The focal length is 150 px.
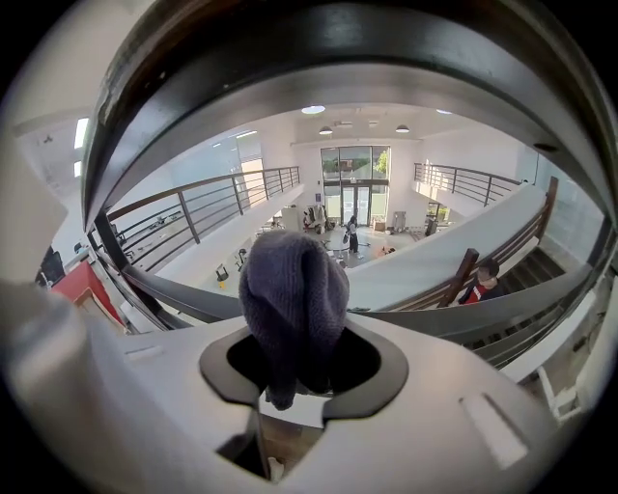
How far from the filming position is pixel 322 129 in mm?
4596

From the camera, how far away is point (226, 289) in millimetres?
4972

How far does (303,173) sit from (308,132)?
6.341 ft

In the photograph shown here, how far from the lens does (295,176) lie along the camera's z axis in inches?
267.54

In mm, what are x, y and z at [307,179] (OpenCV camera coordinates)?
(-20, -3169, 7037)

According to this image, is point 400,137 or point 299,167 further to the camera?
point 299,167

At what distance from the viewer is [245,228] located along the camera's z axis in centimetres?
287.6

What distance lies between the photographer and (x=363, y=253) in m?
5.80

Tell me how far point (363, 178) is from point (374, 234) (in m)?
2.91

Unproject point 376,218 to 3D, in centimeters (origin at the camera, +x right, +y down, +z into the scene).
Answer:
(370.8, -131.8, 748.4)

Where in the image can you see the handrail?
(386, 59)

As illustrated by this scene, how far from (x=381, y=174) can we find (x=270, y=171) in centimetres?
540.2

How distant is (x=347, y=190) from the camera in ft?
23.36

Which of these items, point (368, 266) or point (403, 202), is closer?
point (368, 266)

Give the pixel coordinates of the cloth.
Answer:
(294,304)

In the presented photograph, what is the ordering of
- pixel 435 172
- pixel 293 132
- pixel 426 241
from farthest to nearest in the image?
pixel 293 132 → pixel 435 172 → pixel 426 241

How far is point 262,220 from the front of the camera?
3501 mm

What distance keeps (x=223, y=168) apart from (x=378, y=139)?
6365 mm

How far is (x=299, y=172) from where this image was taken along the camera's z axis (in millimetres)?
6889
